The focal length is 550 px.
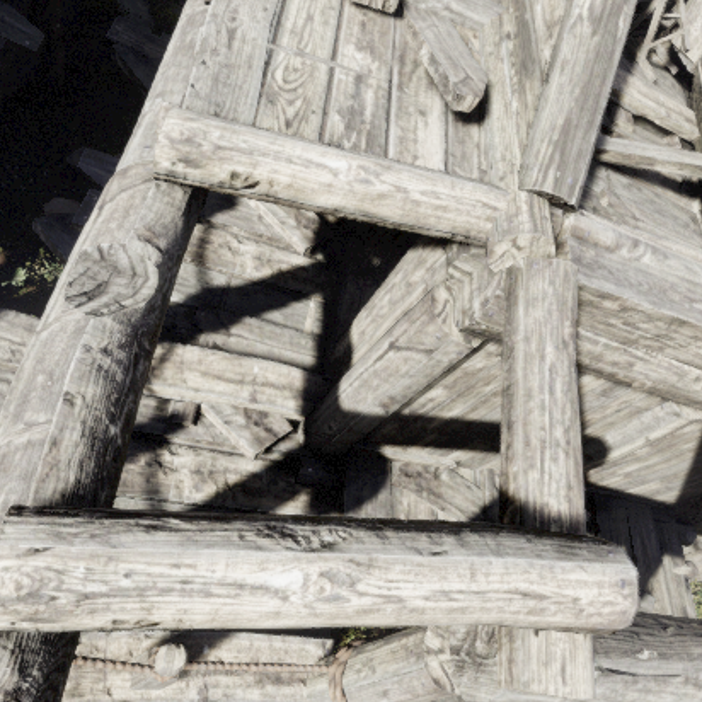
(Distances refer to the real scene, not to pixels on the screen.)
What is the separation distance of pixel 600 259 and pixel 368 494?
3.15 meters

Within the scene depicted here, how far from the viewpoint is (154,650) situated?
381cm

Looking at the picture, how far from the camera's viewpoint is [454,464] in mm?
5754

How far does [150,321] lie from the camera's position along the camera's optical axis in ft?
10.2

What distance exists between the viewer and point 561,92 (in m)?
3.35

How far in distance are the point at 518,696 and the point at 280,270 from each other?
4777 millimetres

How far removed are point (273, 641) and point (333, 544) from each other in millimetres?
2778

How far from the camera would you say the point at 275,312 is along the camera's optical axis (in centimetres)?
611

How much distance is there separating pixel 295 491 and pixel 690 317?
12.3 feet

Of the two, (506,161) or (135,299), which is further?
(506,161)

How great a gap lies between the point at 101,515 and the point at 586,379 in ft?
11.8

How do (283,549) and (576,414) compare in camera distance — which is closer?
(283,549)

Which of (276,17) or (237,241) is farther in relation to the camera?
(237,241)

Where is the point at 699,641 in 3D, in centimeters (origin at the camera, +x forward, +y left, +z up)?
(332, -231, -193)

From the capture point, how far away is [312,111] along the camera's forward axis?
3675mm

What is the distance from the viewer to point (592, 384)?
4.36 m

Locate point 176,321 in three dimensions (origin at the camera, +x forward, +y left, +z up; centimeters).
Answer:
(566, 167, 29)

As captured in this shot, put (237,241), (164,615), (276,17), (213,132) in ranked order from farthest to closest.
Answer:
1. (237,241)
2. (276,17)
3. (213,132)
4. (164,615)

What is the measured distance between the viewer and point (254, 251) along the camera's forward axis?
6.33m

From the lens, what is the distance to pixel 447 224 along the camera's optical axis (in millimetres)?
3499

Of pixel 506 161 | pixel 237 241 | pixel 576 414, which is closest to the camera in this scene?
pixel 576 414

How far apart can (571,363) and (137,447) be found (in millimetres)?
3814

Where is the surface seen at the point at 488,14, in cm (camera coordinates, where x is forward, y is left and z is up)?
(455, -119, 287)
